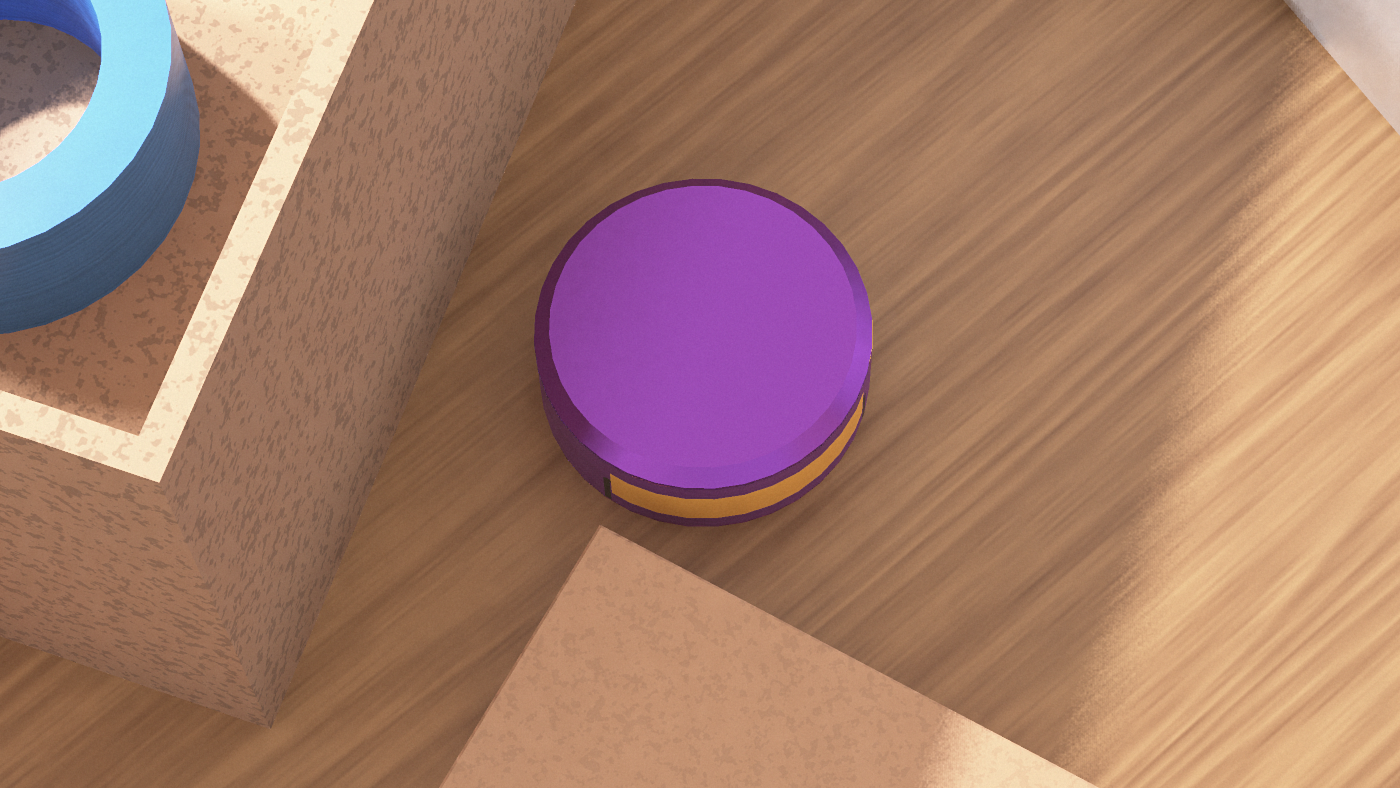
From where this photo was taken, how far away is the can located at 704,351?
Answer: 844 mm.
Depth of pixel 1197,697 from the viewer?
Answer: 844 mm.
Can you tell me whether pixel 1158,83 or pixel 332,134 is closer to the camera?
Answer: Pixel 332,134.
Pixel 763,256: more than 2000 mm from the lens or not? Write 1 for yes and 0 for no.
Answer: 0
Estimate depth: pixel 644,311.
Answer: 849 mm.
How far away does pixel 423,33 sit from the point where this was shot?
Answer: 779 mm.
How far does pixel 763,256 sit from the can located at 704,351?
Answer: 30 mm.
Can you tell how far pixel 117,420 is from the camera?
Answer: 874 mm.
